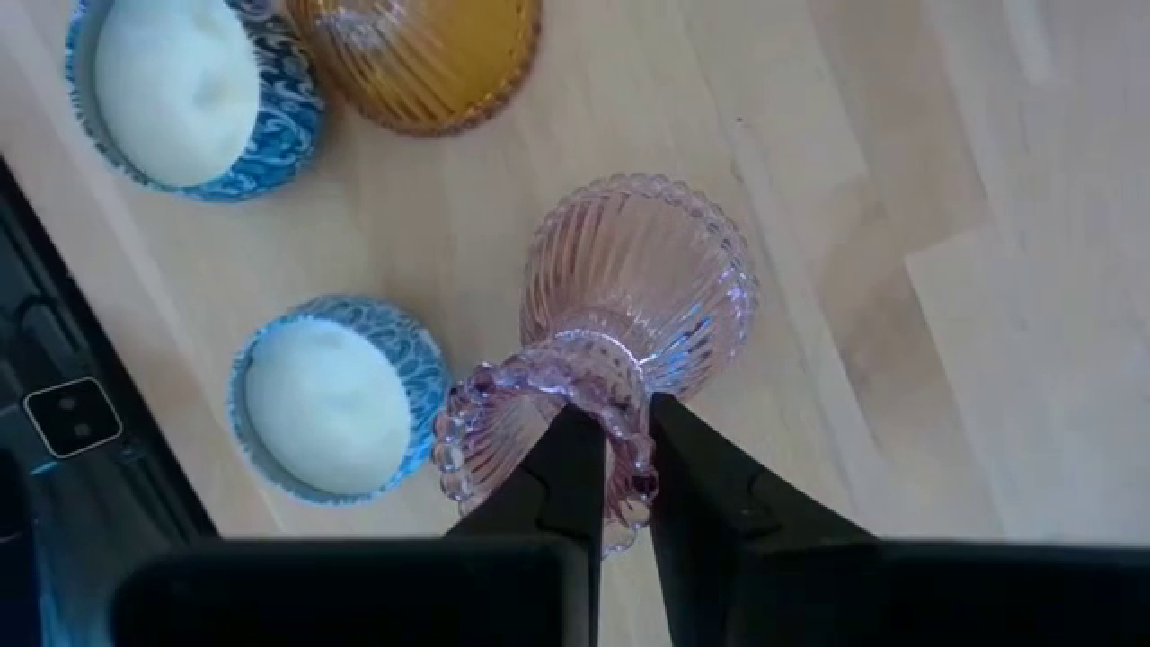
Wider than 10 cm? I mean the blue-patterned round holder at (365, 315). No.
